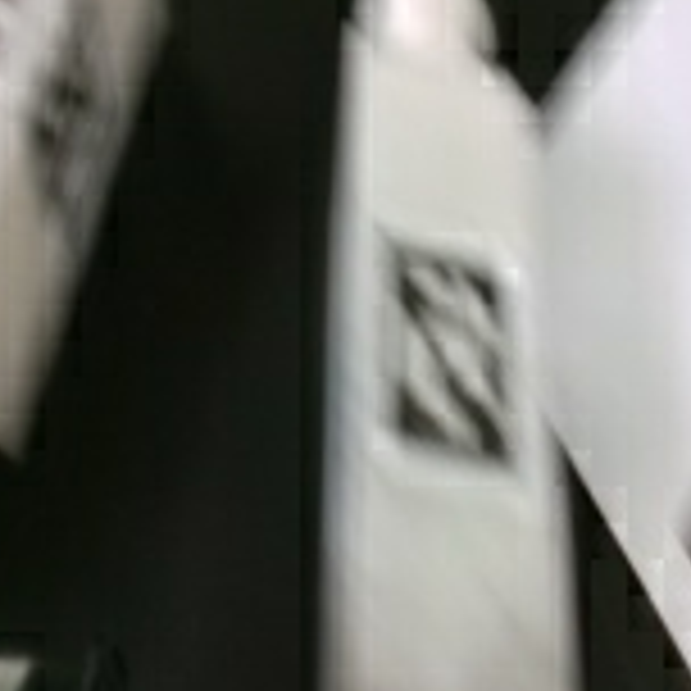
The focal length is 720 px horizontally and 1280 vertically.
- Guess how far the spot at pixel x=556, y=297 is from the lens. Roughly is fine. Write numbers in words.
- sixteen centimetres
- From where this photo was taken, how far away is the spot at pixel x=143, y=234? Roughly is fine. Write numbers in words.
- fifteen centimetres
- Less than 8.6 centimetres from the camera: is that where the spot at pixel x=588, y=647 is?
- no
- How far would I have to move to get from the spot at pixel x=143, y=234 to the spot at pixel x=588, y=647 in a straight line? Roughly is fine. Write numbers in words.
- ten centimetres
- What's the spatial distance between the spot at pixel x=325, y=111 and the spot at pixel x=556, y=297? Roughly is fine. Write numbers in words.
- six centimetres
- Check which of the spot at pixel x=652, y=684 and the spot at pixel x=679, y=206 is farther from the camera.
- the spot at pixel x=679, y=206
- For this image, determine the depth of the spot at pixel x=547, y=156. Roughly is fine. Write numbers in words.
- seventeen centimetres
